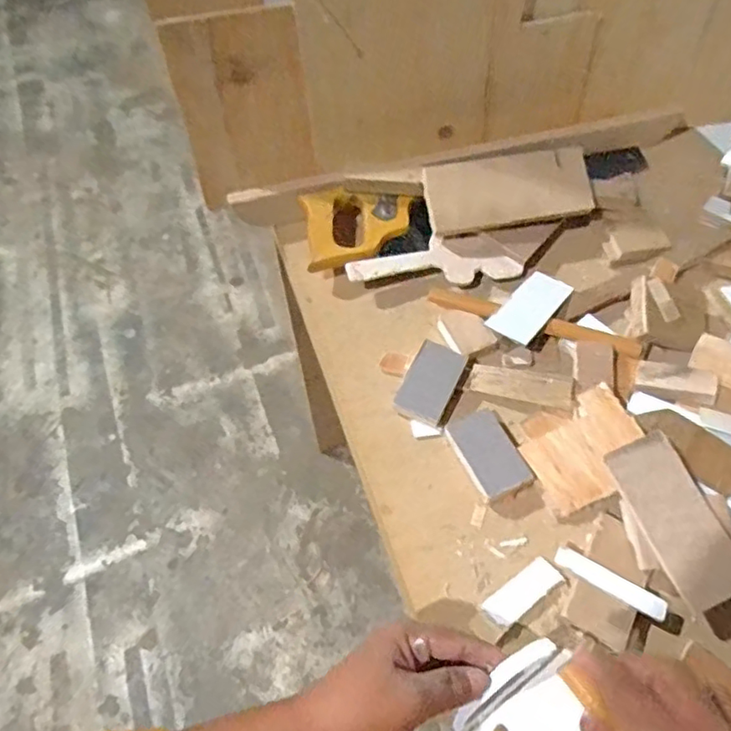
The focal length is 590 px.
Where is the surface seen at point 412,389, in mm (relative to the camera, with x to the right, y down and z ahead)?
(42, 21, 531)

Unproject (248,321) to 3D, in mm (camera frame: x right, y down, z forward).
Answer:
(-309, -116, 1573)

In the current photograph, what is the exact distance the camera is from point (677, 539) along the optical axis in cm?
44.0

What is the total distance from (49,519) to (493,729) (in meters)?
1.25

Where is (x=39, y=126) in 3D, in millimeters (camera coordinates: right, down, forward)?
(-997, -731, 1818)

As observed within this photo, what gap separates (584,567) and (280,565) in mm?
912

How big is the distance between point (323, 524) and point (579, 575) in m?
0.91

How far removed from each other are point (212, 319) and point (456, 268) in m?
1.07

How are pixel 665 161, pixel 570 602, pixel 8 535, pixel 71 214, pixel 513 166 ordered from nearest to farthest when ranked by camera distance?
1. pixel 570 602
2. pixel 513 166
3. pixel 665 161
4. pixel 8 535
5. pixel 71 214

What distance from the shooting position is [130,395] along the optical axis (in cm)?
147.1

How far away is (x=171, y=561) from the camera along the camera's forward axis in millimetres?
1269

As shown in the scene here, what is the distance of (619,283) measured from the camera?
59.2cm

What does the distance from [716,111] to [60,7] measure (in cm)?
212.1

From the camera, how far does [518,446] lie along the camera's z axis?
511mm

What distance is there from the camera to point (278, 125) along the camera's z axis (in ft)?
2.09

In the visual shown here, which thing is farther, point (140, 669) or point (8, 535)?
point (8, 535)

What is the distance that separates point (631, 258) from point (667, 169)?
0.17 m

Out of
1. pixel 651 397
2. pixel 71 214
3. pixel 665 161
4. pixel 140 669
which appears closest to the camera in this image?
pixel 651 397

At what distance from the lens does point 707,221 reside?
25.87 inches

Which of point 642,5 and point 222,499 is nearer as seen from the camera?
point 642,5

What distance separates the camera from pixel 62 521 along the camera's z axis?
132.5 centimetres

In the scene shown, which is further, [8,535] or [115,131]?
[115,131]

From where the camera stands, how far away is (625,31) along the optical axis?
65.0cm
